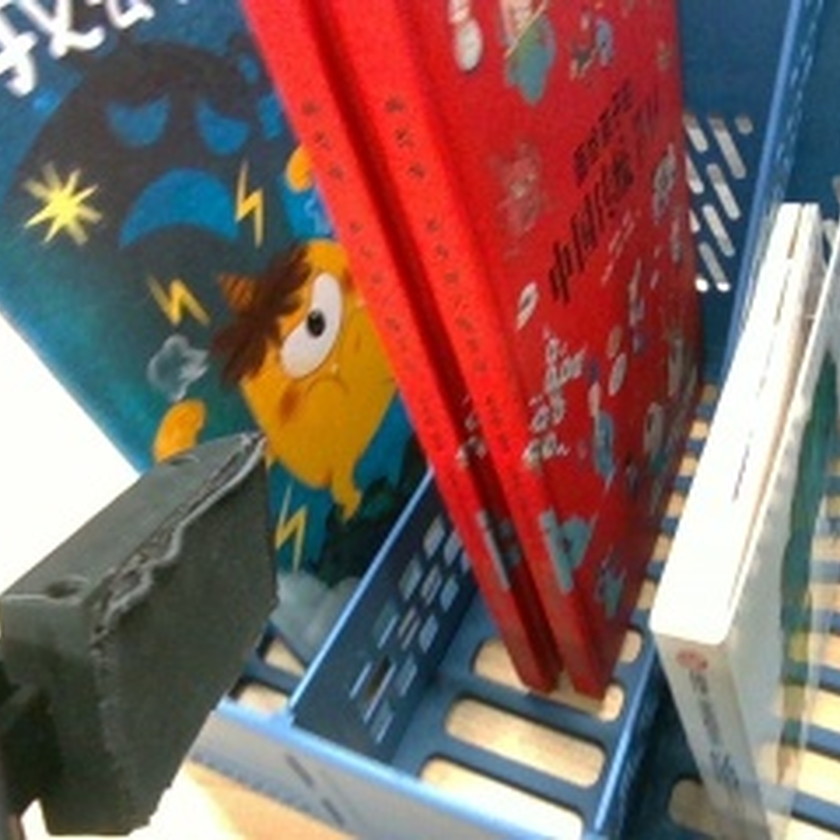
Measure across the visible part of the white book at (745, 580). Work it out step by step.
Physical size ≈ 18.1 cm
Edge pixels: (705, 784), (818, 222)
Size in pixels = √((818 - 705)² + (784 - 222)²) = 573 px
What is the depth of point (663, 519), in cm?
32.6
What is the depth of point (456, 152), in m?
0.140
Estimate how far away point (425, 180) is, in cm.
13.9
